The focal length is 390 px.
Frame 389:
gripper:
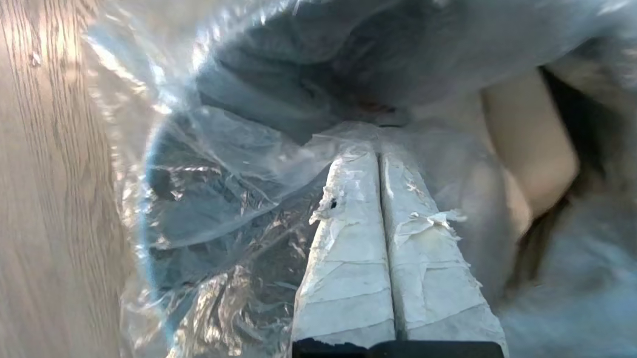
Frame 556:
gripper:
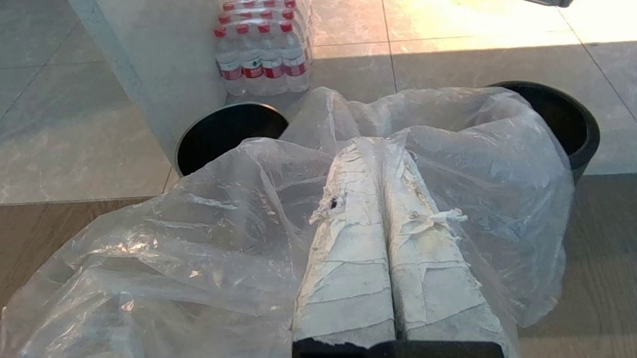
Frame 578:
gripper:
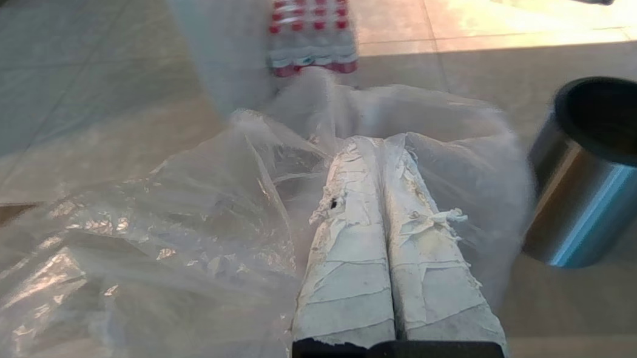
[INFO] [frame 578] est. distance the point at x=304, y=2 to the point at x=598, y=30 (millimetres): 989
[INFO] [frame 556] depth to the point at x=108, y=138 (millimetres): 1163
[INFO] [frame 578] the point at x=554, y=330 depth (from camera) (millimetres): 684
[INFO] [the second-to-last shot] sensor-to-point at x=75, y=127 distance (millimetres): 1212
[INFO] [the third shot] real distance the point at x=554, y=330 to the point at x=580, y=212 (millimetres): 227
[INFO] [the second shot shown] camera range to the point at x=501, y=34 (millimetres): 1285
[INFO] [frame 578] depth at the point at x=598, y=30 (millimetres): 1247
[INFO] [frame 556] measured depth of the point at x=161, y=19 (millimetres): 837
